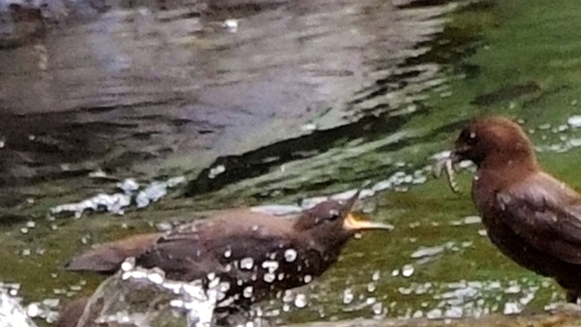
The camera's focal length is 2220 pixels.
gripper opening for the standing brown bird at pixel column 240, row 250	0.06m
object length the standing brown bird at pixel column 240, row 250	0.21m
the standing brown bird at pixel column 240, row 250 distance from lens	1.42m
